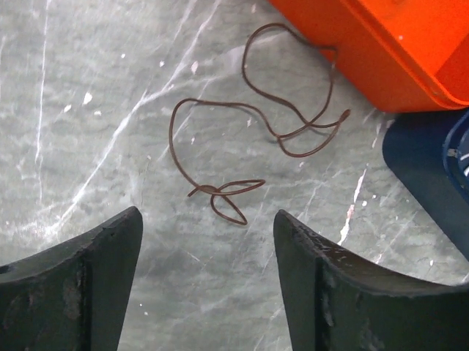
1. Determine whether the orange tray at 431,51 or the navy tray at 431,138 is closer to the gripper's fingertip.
navy tray
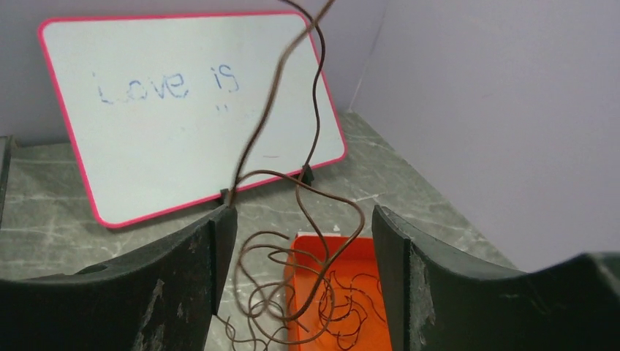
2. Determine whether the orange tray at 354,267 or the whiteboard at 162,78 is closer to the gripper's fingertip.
orange tray
